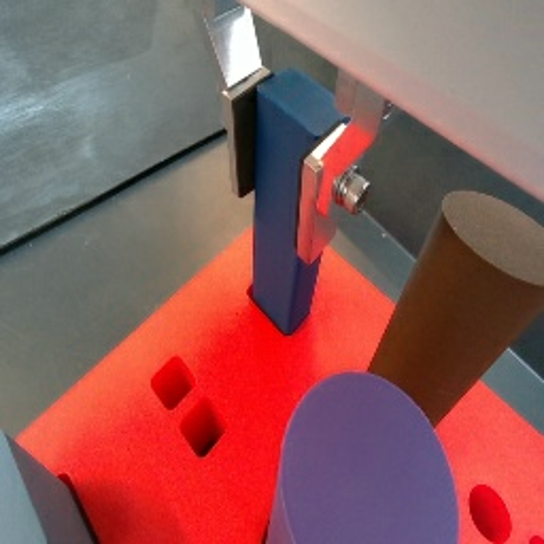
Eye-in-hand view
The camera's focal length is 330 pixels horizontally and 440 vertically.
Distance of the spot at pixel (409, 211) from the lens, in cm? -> Looks like 28.9 centimetres.
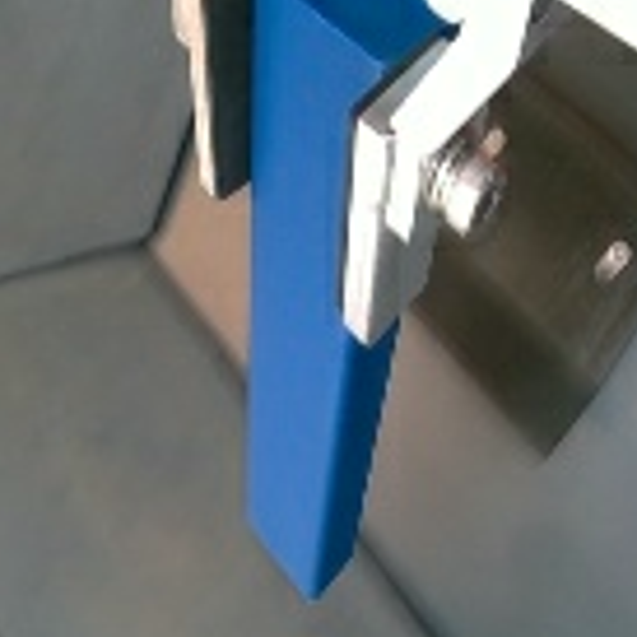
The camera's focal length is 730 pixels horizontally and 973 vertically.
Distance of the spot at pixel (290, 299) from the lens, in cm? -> Looks like 16.4 centimetres.
